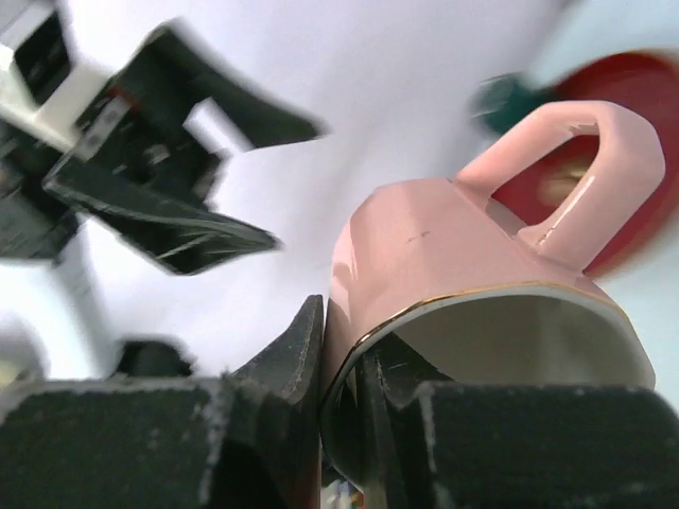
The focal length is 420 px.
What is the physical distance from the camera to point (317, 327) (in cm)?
11.2

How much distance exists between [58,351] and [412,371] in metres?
0.46

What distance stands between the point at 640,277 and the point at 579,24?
1.293 ft

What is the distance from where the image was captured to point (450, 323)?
164mm

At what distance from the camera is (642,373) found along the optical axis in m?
0.10

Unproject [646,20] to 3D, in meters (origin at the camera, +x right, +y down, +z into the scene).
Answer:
(0.350, -0.274, 0.477)

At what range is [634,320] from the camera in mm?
377

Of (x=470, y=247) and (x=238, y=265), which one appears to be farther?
(x=238, y=265)

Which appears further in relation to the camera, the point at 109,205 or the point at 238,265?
the point at 238,265

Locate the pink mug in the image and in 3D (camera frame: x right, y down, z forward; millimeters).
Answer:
(424,255), at (22, -1, 115)

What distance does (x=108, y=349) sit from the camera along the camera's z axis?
46.3 cm

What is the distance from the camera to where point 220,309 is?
0.86m

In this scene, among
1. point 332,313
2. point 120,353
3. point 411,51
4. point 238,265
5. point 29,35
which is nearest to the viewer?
point 332,313

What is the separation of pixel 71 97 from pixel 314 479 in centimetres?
27.0

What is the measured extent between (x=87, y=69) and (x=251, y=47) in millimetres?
420

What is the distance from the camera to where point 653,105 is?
1.403ft

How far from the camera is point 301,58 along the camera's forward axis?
2.115 ft

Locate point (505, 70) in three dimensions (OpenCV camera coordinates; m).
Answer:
(0.278, -0.322, 0.709)
